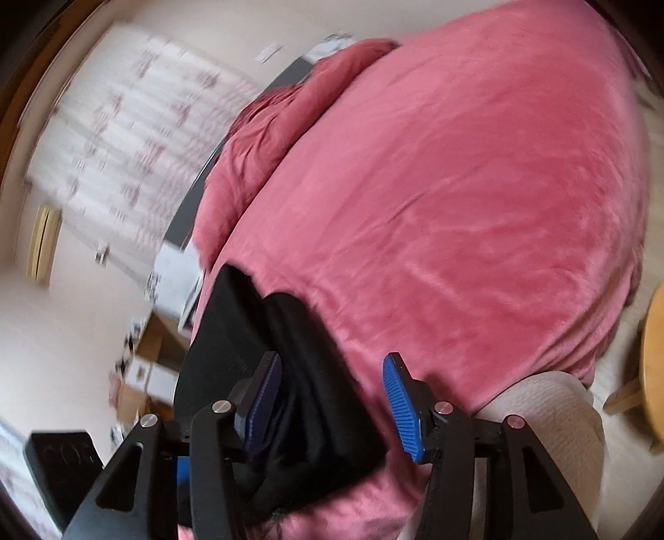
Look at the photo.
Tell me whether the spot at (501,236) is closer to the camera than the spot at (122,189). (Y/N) Y.
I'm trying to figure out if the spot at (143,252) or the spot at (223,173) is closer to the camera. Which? The spot at (223,173).
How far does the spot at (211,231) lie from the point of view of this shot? Roughly 113.0 centimetres.
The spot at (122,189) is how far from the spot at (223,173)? Roughly 114.0 centimetres.
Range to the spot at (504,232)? Roughly 13.9 centimetres.
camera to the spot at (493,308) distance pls Roughly 12.8 centimetres.
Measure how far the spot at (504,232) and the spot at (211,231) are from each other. Roughly 123.8 centimetres.
